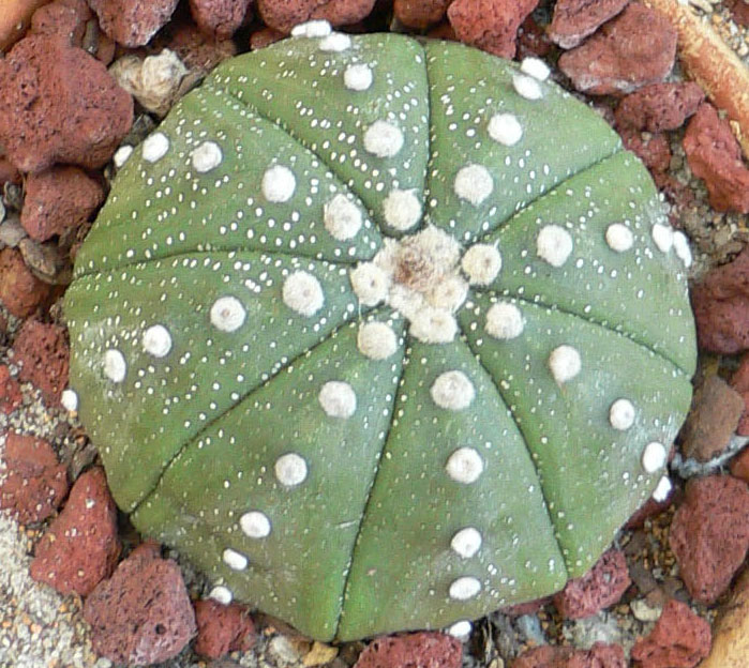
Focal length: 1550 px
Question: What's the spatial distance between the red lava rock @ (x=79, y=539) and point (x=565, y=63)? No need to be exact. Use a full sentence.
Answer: Taking depth into account, the red lava rock @ (x=79, y=539) and point (x=565, y=63) are 96 millimeters apart.

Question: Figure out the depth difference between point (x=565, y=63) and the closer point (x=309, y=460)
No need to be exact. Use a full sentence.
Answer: The front-to-back separation from point (x=309, y=460) back to point (x=565, y=63) is 44 millimeters.

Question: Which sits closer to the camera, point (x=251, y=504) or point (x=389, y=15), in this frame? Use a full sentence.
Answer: Weighing point (x=251, y=504) against point (x=389, y=15) for camera distance, the nearer is point (x=251, y=504).

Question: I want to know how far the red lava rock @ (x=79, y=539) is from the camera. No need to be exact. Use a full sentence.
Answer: Measured from the camera, the red lava rock @ (x=79, y=539) is 203 millimeters away.

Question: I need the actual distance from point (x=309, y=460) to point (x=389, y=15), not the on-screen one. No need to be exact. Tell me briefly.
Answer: As the crow flies, point (x=309, y=460) to point (x=389, y=15) is 81 millimeters.

